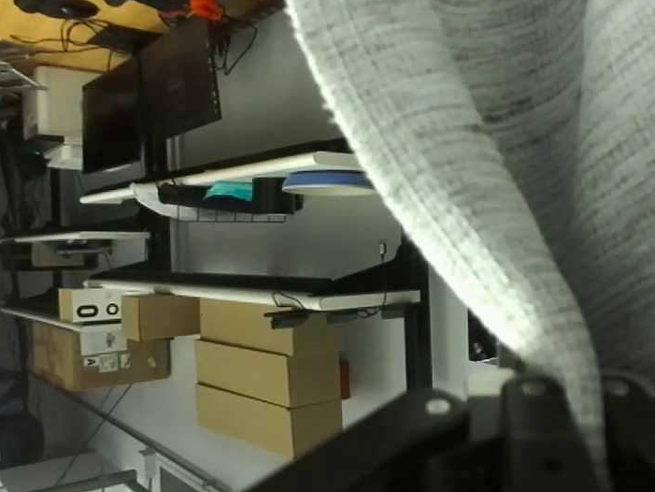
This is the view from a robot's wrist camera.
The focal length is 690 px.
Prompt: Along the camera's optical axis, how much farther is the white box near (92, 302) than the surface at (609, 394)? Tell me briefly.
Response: Estimated 2.67 m.

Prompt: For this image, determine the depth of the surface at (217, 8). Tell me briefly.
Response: The depth is 1.83 m.

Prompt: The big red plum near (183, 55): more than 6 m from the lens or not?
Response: I can't find the big red plum in this picture.

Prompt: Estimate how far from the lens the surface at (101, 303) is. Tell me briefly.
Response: About 2.80 m from the camera.

